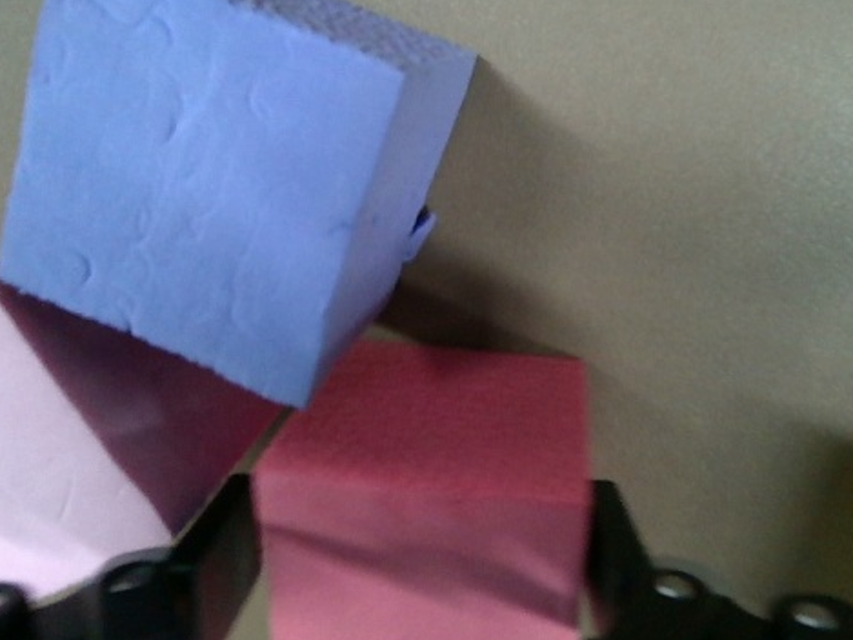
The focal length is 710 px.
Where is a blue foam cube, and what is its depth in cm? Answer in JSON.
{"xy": [235, 135], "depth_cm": 10.8}
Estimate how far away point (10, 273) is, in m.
0.123
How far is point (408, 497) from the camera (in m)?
0.125
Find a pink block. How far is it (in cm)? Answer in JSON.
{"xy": [421, 499], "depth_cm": 12.5}
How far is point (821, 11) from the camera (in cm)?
14.4
